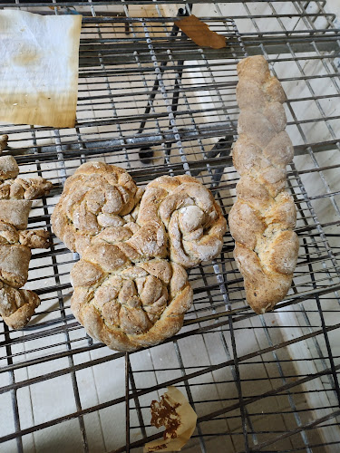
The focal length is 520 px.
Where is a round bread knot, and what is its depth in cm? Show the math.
Location: (129, 298)
Endpoints: (72, 282), (184, 313)
Size in pixels = sqrt((184 - 72)^2 + (313 - 282)^2) = 116 px
Real size: about 13.4 cm
Distance = focal length * real size / size in pixels = 520 * 13.4 / 116 = 60.1 cm
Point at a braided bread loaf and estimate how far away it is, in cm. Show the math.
Location: (263, 188)
Endpoints: (257, 56), (267, 310)
Size in pixels = sqrt((267 - 257)^2 + (310 - 56)^2) = 254 px
Real size: about 32.7 cm
Distance = focal length * real size / size in pixels = 520 * 32.7 / 254 = 66.9 cm
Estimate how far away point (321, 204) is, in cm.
100.5
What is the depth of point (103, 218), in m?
0.64
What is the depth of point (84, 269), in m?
0.60
